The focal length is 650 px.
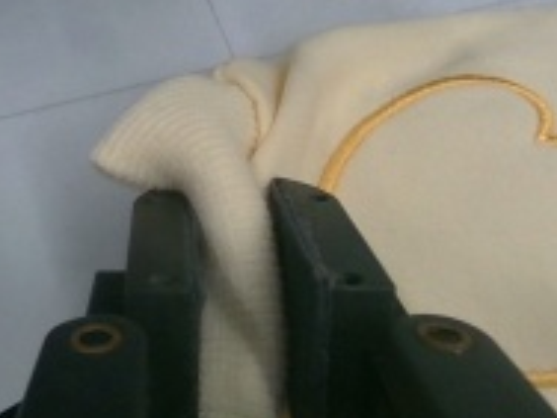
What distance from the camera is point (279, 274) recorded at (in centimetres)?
9.1

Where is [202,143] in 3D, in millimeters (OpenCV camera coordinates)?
(-12, -10, 96)

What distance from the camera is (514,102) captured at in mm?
157

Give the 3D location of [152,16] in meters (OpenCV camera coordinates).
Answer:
(-0.029, -0.045, 0.146)

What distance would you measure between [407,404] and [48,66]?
10.6cm

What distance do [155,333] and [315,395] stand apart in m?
0.02

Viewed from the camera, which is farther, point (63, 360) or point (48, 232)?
point (48, 232)

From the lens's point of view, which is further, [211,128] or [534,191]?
[534,191]

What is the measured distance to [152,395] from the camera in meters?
0.07

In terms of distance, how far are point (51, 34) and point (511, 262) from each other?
0.11 meters

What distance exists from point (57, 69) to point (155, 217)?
0.06 m

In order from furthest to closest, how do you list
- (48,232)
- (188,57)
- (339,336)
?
(188,57) > (48,232) > (339,336)

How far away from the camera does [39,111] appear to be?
13.1cm

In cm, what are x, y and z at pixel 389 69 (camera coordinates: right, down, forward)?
(2.4, -3.2, 15.1)

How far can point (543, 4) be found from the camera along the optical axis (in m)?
0.17

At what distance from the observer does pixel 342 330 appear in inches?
3.00

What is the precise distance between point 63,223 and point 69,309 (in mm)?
17

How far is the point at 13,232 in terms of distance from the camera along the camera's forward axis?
12.0 cm

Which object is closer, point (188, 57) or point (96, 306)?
point (96, 306)

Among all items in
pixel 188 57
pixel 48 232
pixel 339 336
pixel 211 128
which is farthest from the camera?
pixel 188 57

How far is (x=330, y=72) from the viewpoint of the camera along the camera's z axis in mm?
133

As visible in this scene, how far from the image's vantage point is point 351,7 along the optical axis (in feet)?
0.52
